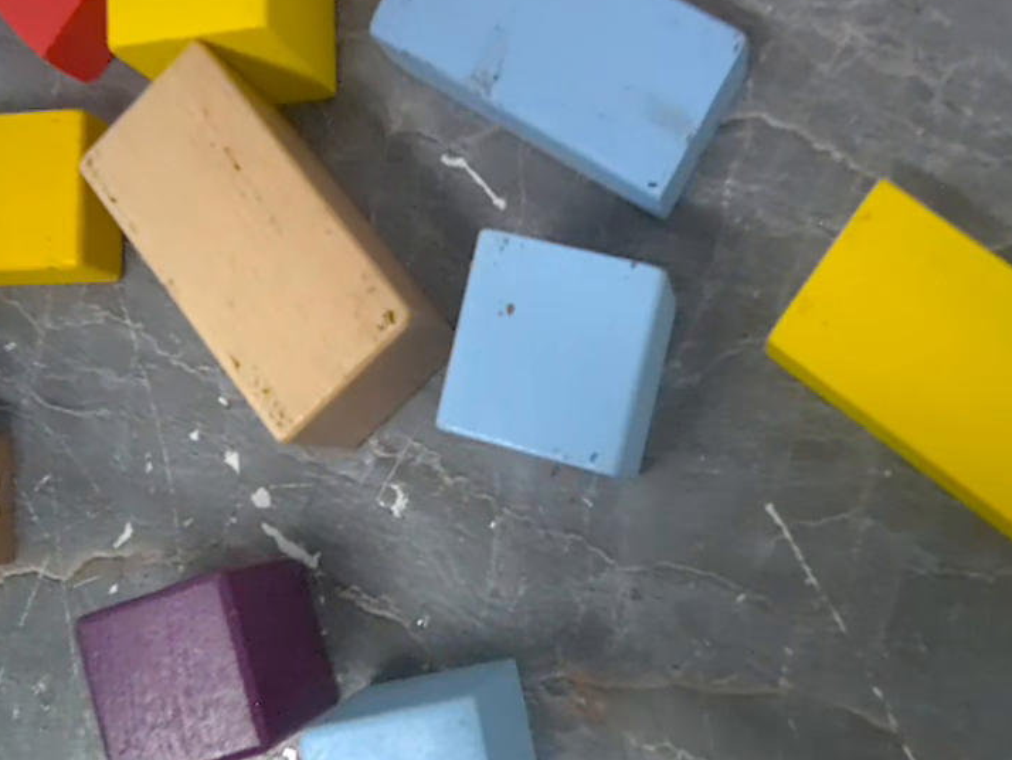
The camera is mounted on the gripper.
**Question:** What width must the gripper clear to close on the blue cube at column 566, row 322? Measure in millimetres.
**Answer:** ~31 mm

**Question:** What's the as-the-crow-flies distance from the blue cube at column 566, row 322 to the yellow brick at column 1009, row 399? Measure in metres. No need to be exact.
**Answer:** ~0.07 m

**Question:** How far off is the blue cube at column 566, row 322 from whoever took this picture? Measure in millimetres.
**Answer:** ~143 mm

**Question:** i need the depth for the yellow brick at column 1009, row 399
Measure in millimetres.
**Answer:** ~144 mm

